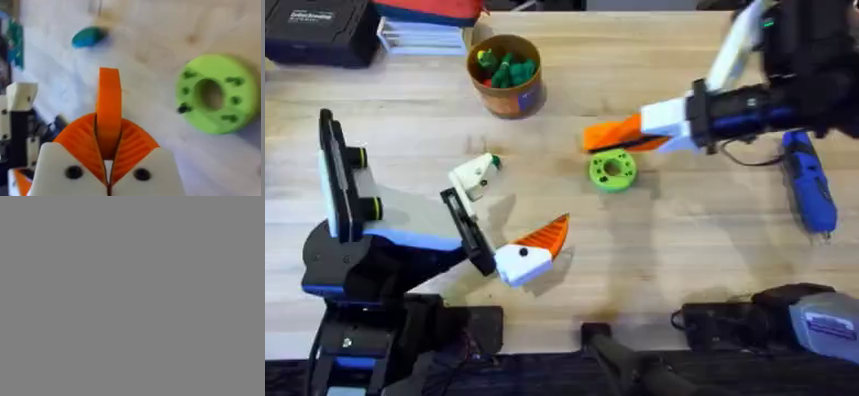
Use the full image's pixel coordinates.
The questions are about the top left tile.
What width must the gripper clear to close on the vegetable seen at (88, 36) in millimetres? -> ~34 mm
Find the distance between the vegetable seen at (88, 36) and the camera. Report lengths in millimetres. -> ~403 mm
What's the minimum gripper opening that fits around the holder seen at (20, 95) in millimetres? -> ~46 mm
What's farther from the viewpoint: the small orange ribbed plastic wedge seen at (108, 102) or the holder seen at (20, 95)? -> the holder
